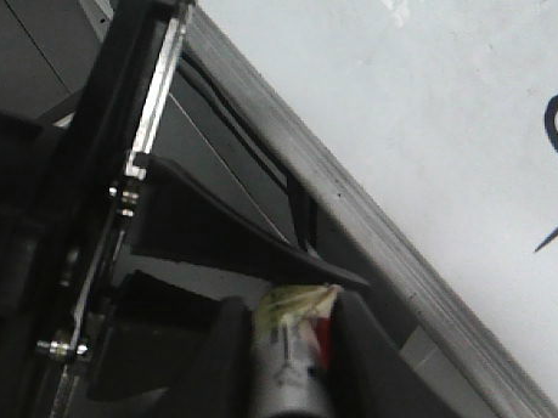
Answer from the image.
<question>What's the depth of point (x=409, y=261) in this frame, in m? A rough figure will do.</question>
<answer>0.24 m</answer>
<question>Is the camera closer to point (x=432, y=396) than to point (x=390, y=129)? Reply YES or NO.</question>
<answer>YES</answer>
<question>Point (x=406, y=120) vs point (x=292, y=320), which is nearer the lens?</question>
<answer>point (x=292, y=320)</answer>
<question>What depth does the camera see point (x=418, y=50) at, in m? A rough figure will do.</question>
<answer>0.23 m</answer>
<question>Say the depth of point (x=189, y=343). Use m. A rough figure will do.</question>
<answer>0.16 m</answer>
